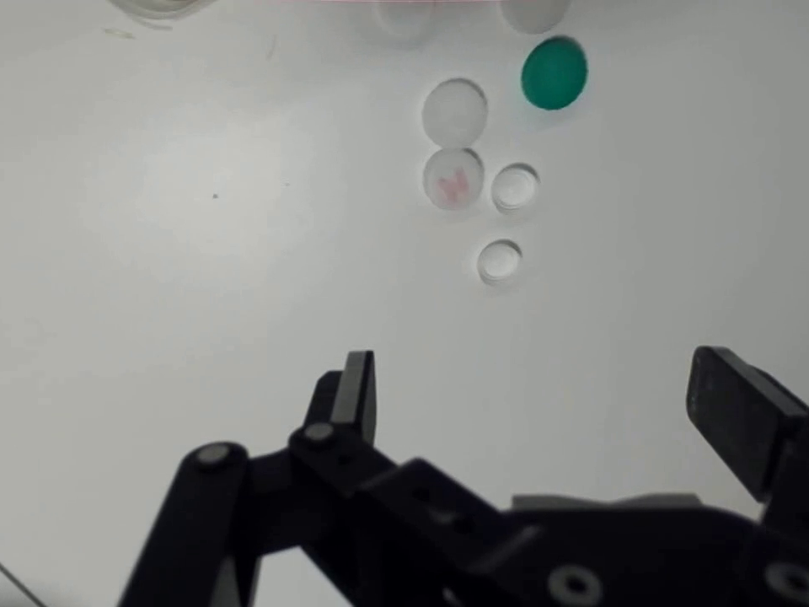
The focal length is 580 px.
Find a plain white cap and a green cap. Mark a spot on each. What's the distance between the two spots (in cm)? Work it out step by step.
Plain white cap: at (455, 112), depth ≈ 36.0 cm
Green cap: at (554, 74), depth ≈ 35.3 cm
Offset in the image plane ≈ 6.3 cm
Depth offset = 36.0 − 35.3 = 0.7 cm
Total distance = √(offset in the image plane² + depth offset²) = √(6.3² + 0.7²) = 6.3 cm
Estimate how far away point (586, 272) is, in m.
0.434
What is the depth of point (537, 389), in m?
0.483
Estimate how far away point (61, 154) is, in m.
0.336
